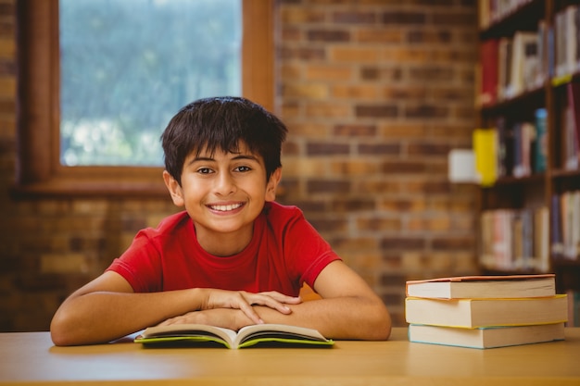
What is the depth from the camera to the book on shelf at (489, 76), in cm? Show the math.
Edge pixels: (490, 39), (487, 104)
Physical size parallel to the image plane ≈ 33.1 cm
Size in the image = √((490 - 487)² + (104 - 39)²) = 65 px
Focal length ≈ 730 px
Distance from the camera = focal length × physical size / size in the image = 730 × 33.1 / 65 = 371.7 cm
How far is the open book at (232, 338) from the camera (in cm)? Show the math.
Edge pixels: (134, 341), (330, 339)
Physical size parallel to the image plane ≈ 32.7 cm
Size in the image = √((330 - 134)² + (341 - 339)²) = 196 px
Distance from the camera = focal length × physical size / size in the image = 730 × 32.7 / 196 = 121.8 cm
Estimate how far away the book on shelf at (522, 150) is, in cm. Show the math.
Edge pixels: (524, 122), (523, 176)
Physical size parallel to the image plane ≈ 25.7 cm
Size in the image = √((524 - 523)² + (176 - 122)²) = 54 px
Distance from the camera = focal length × physical size / size in the image = 730 × 25.7 / 54 = 347.4 cm
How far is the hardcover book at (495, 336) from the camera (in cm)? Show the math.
Edge pixels: (408, 337), (564, 334)
Physical size parallel to the image plane ≈ 26.9 cm
Size in the image = √((564 - 408)² + (337 - 334)²) = 156 px
Distance from the camera = focal length × physical size / size in the image = 730 × 26.9 / 156 = 125.9 cm
